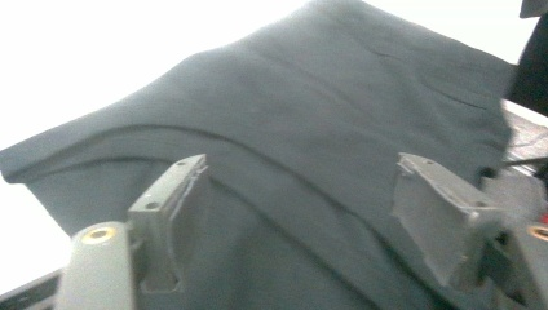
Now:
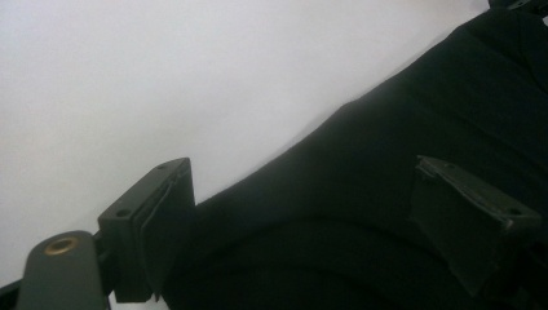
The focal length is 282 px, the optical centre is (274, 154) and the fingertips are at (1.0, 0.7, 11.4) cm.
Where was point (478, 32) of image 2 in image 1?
[322, 9]
